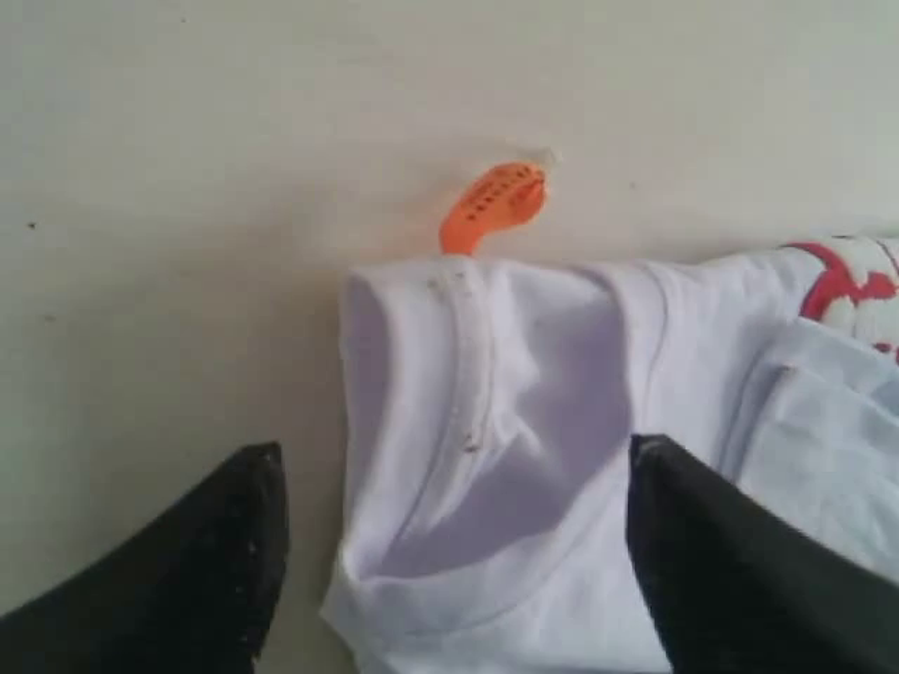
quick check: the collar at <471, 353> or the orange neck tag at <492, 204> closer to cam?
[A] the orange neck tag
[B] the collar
B
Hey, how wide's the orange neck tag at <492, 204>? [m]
0.016 meters
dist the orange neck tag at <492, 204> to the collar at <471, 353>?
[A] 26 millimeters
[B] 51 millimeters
B
